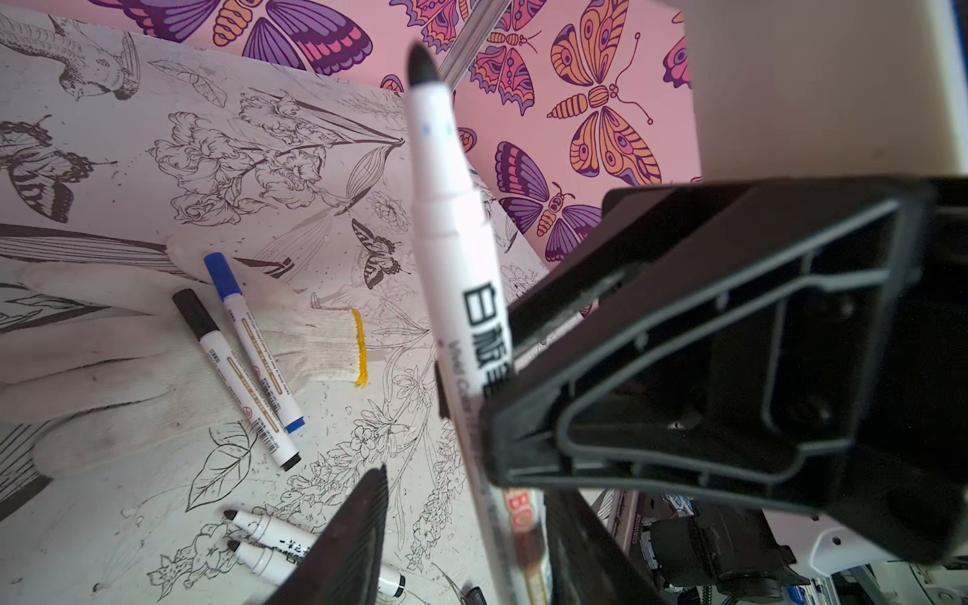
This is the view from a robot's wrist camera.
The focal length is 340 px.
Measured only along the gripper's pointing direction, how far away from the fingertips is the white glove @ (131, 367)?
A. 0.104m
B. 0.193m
A. 0.104m
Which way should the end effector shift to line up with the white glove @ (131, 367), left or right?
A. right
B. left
B. left
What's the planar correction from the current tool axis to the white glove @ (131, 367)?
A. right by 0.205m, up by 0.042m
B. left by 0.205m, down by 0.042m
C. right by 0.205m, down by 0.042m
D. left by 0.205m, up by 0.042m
B. left by 0.205m, down by 0.042m
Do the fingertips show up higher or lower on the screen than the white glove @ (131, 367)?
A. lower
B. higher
A. lower
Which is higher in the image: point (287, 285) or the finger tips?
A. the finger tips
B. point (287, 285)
B. point (287, 285)
